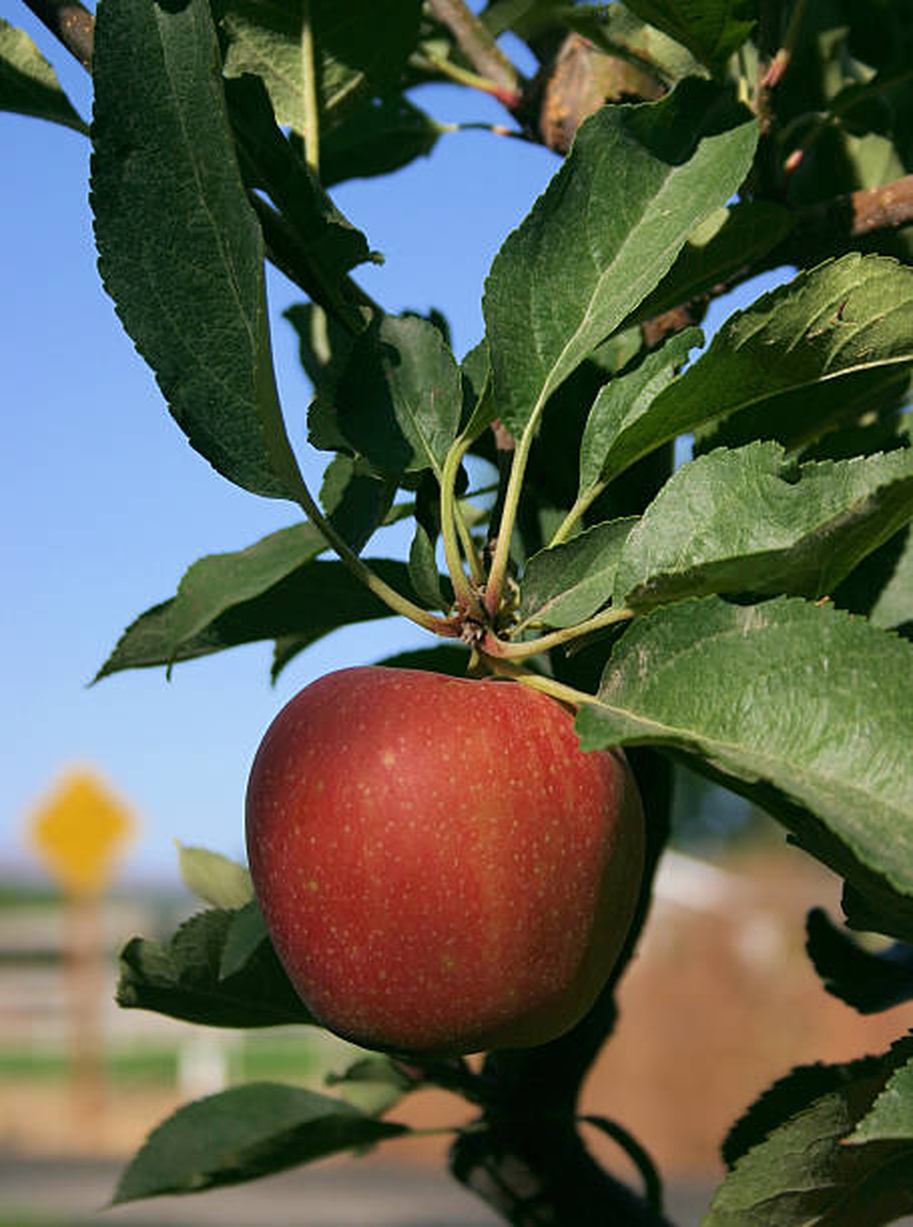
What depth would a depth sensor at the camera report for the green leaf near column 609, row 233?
16.9 inches
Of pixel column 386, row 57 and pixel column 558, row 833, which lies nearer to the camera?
Pixel column 558, row 833
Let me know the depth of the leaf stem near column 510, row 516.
16.8 inches
